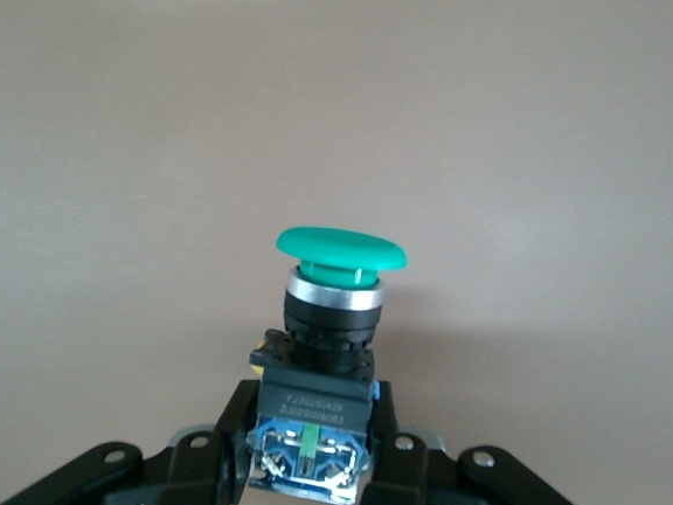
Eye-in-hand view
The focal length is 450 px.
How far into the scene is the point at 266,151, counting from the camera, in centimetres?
31.8 centimetres
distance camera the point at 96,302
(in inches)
13.3 inches
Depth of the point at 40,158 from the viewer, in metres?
0.359 metres
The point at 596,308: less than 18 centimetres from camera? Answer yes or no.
no
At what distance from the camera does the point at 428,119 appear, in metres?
0.295 metres
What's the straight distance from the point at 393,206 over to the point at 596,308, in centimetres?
13.7 centimetres
